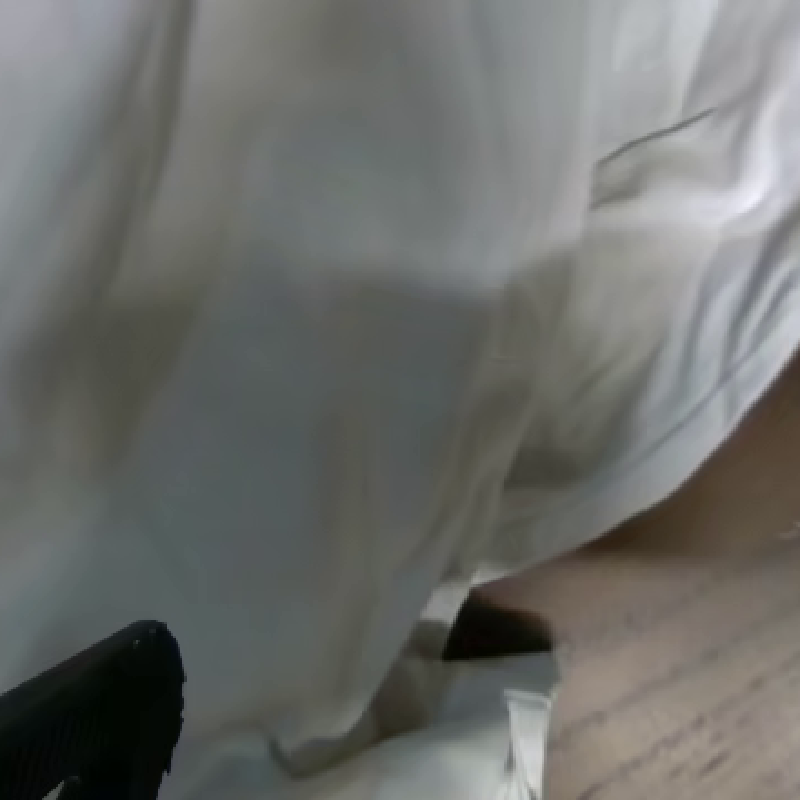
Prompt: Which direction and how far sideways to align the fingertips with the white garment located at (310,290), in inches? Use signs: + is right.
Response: -1.8

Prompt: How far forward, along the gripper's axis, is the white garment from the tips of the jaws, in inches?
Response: 3.6

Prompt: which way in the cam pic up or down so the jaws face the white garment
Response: up

